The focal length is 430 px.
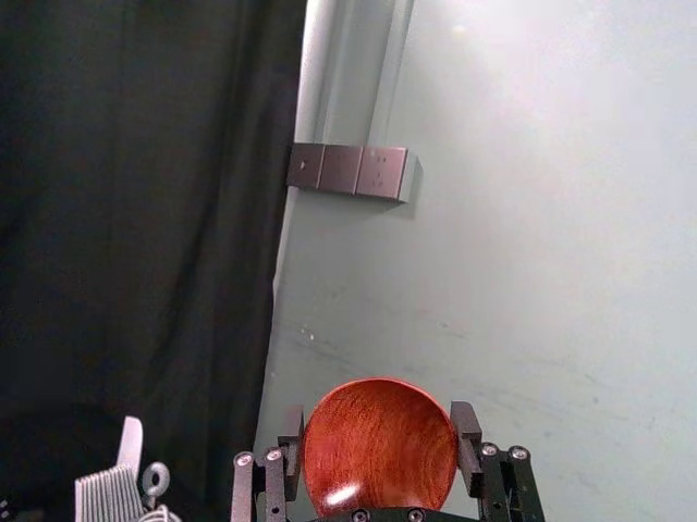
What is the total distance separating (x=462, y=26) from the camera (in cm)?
69.2

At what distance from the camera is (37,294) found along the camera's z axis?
0.682 meters

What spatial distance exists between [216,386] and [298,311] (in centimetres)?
23.9

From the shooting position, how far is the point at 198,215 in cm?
81.6

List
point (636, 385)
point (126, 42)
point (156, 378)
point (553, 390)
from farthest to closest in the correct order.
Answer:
point (156, 378)
point (126, 42)
point (553, 390)
point (636, 385)

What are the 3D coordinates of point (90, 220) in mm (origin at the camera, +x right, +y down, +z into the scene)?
(-424, -69, 703)

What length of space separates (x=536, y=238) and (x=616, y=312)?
0.474 ft

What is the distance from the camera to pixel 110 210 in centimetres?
71.8

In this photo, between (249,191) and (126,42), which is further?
(249,191)

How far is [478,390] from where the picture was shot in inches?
26.53

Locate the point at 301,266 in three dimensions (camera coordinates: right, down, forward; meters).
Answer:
(-0.097, 0.010, 0.892)

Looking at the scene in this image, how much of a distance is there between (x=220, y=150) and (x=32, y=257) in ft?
1.171

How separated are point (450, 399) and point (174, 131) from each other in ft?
2.159

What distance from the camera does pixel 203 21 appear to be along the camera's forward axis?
0.729 m

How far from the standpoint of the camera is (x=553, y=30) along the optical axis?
0.615 metres

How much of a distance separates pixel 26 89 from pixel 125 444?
58.8 centimetres

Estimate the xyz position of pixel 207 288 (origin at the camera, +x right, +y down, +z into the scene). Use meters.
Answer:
(-0.281, 0.054, 0.857)

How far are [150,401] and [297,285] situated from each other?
14.57 inches

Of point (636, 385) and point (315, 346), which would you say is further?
point (315, 346)

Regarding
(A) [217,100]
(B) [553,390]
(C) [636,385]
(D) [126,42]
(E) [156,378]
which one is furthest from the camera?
(E) [156,378]

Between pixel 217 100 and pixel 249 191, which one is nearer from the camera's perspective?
pixel 217 100

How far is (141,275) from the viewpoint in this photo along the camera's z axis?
30.61 inches

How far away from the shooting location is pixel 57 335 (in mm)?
717
